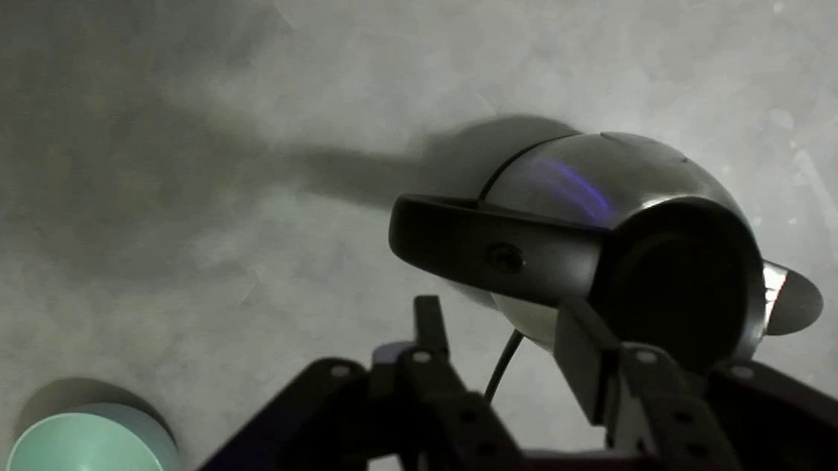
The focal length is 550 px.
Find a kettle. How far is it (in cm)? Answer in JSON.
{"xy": [601, 222], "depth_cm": 27.0}
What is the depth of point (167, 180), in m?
0.49
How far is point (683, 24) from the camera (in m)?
0.45
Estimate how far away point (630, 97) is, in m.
0.46
